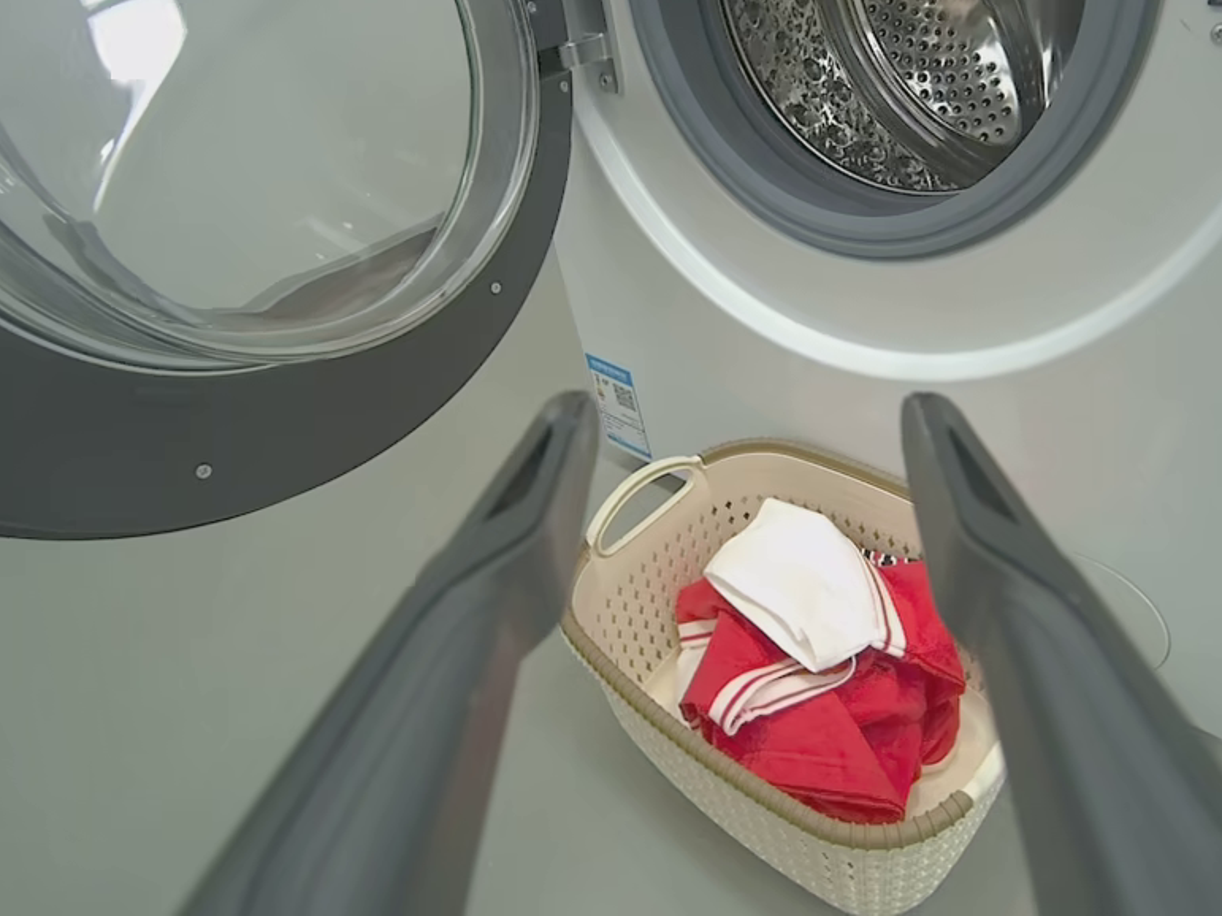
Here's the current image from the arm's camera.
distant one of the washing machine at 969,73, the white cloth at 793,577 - the washing machine
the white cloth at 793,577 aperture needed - 11.7 centimeters
